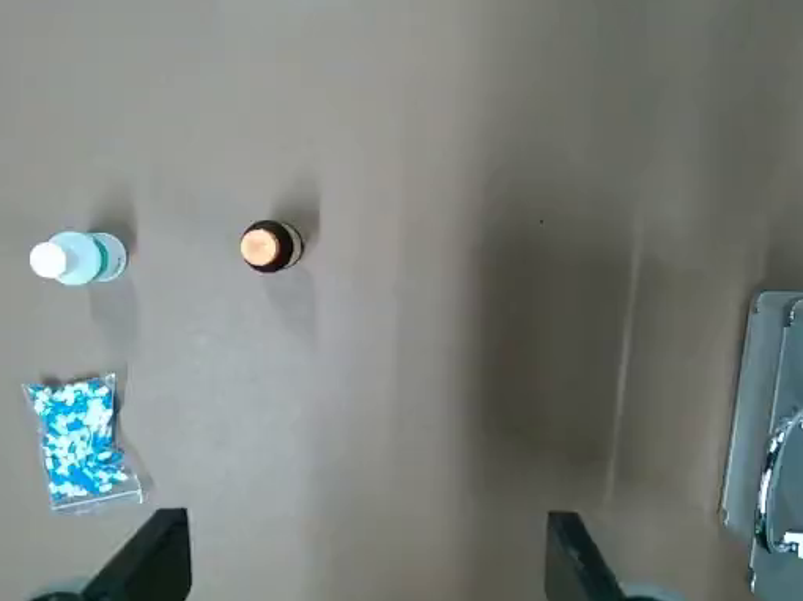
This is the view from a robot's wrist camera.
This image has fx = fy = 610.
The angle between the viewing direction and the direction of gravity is 5 degrees.
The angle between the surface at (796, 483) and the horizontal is 4 degrees.
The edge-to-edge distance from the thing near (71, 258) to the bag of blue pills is 9.9 centimeters.
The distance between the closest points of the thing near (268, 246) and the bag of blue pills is 20.0 centimeters.
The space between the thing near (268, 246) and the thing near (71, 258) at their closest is 13.6 centimeters.
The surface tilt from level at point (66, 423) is 7 degrees.
